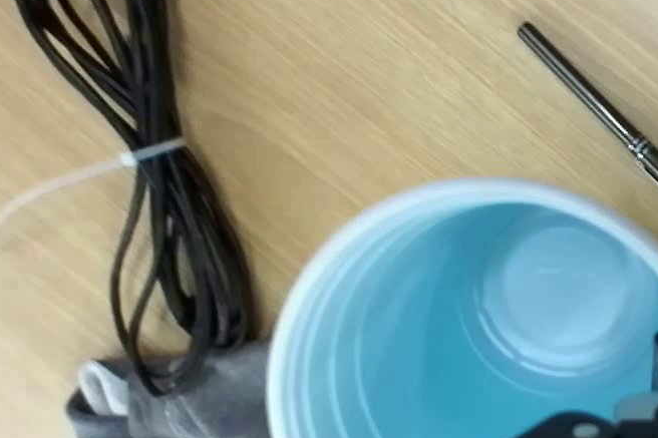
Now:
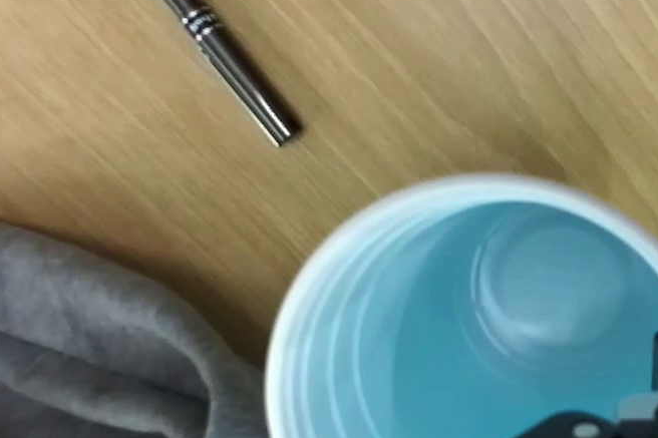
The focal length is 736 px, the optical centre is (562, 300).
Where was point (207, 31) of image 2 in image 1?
[645, 150]
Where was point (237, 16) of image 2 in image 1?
out of view
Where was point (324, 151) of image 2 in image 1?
out of view
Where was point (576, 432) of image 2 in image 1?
on the gripper
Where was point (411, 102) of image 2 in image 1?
out of view
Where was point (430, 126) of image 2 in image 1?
out of view
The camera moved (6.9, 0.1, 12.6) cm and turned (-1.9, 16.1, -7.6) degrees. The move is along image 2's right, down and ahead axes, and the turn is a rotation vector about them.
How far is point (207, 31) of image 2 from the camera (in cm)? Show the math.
Same point in image 1: (645, 150)
Lens distortion: small
Without the rotation = (645, 150) rotated by (1.9, -16.1, 7.6) degrees = (458, 122)
Parallax in x = 458 - 207 = 251 px
Pixels from centre = 458 - 562 = -104 px
Depth = (focal length * move right - pixels from centre * move ahead) / parallax = (736 * 6.9 - (-104) * 12.6) / 251 = (5078.4 - (-1310.4)) / 251 = 6388.8 / 251 = 25.5 cm
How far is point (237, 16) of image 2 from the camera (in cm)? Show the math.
Same point in image 1: out of view, so can't triangulate
Estimated depth: about 26.1 cm
